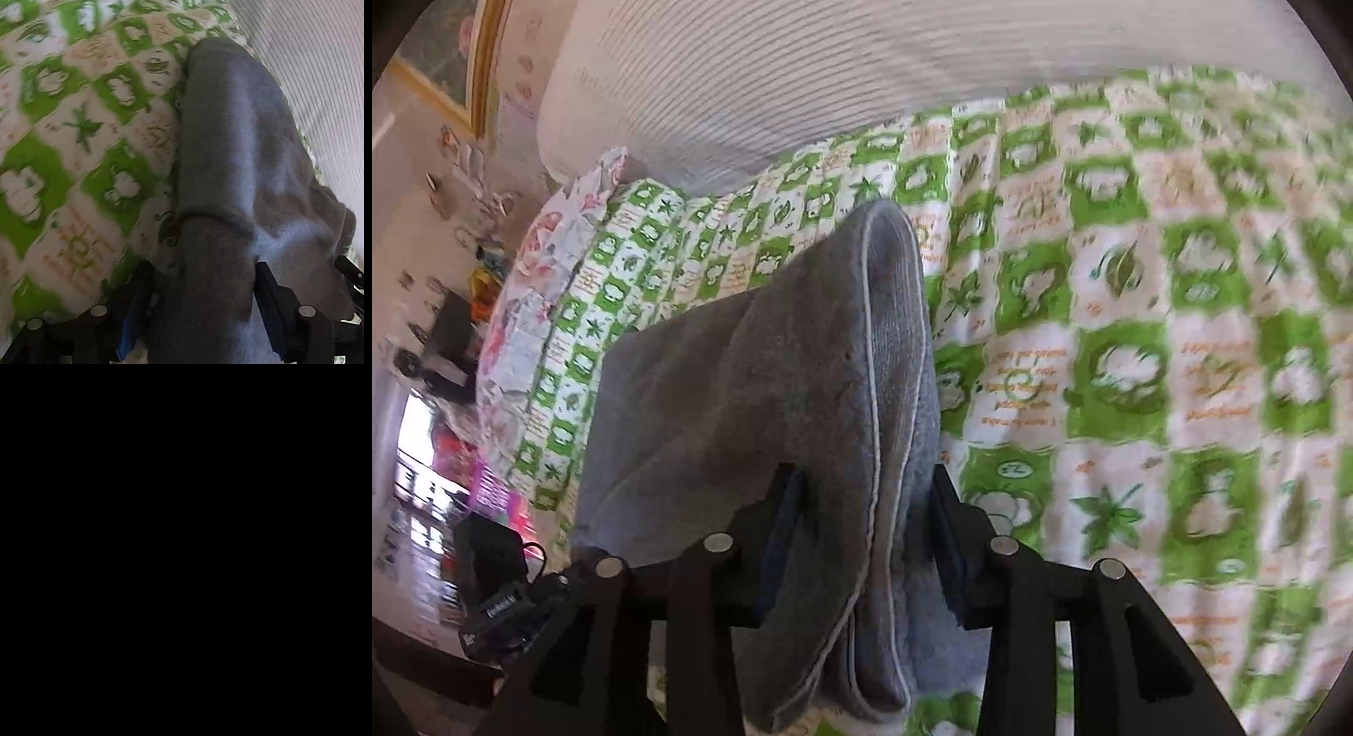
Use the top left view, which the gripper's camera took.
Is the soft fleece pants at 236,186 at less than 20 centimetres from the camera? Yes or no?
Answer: yes
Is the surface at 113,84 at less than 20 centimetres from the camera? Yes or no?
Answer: yes
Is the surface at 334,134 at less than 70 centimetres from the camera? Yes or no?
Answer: yes
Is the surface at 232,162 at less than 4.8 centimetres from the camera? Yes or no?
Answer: no
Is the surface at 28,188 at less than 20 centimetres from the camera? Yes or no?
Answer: yes
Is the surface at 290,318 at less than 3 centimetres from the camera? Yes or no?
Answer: no
